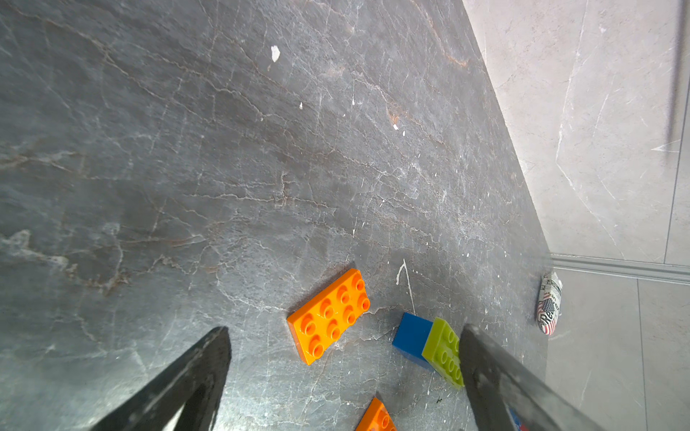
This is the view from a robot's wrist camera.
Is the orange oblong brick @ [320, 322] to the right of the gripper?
No
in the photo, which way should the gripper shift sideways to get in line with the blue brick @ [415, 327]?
Right
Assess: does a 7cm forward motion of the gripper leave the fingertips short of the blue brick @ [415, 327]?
Yes
